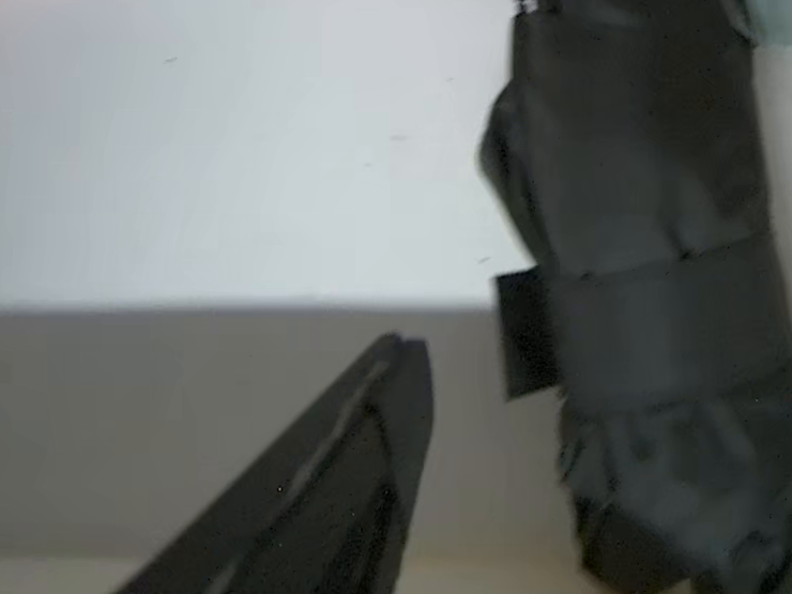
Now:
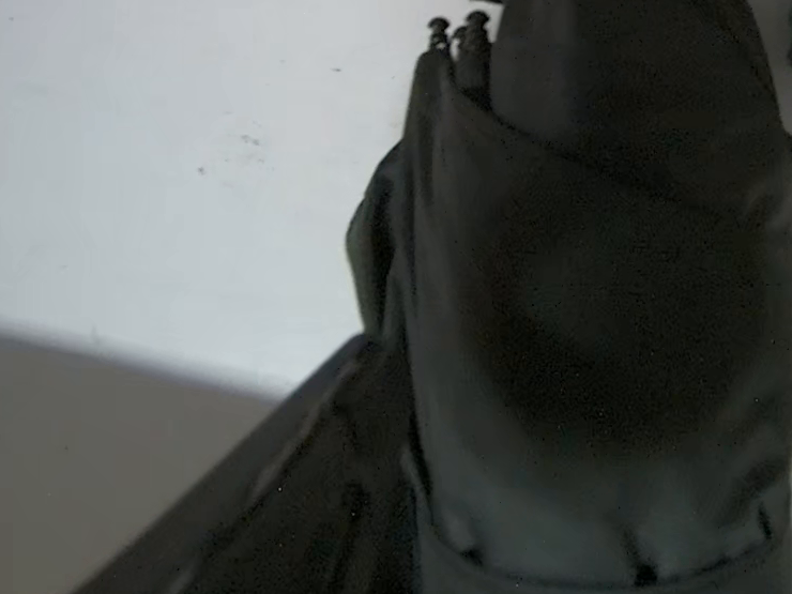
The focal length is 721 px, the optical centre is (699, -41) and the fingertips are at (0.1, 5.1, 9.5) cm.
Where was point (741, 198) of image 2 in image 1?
[706, 37]
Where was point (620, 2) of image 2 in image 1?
out of view
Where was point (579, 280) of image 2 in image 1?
[626, 86]
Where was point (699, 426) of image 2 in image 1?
[702, 157]
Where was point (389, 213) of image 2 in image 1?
[503, 119]
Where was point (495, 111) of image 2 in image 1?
[564, 14]
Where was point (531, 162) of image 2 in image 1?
[588, 32]
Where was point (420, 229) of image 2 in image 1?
[527, 101]
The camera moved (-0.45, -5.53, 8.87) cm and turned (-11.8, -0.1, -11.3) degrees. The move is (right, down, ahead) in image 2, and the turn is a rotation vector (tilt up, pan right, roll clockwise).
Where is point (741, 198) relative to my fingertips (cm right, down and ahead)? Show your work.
Same point in image 1: (706, 37)
Lens distortion: small
Without the rotation = (706, 37) rotated by (11.8, 0.1, 11.3) degrees = (706, -111)
Parallax in y = -111 − 198 = -309 px
Pixels from centre = -111 − (-41) = -70 px
Depth = (focal length × move down − pixels from centre × move ahead) / parallax = (721 × (-5.53) − (-70) × 8.87) / (-309) = (-3987.13 − (-620.9)) / (-309) = -3366.23 / (-309) = 10.9 cm
Right of the camera ≈ 0.6 cm
Down from the camera ≈ 3.4 cm
From the fingertips = (right, down, depth) − fingertips = (0.6, 3.4, 10.9) − (0.1, 5.1, 9.5) = (0.5, -1.7, 1.4) cm
If I closed now, would that point be between the fingertips? no
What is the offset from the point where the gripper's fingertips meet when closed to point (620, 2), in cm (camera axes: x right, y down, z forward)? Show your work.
Same point in image 1: out of view, so can't triangulate
Depth by eye ≈ 10.6 cm
Right of the camera = (x − centre x) × depth / focal length = (620 − 699) × 10.6 / 721 = -1.2 cm
Down from the camera = (y − centre y) × depth / focal length = (2 − (-41)) × 10.6 / 721 = 0.6 cm
From the fingertips = (right, down, depth) − fingertips = (-1.2, 0.6, 10.6) − (0.1, 5.1, 9.5) = (-1.3, -4.5, 1.1) cm
If I closed now, would that point be between the fingertips? no
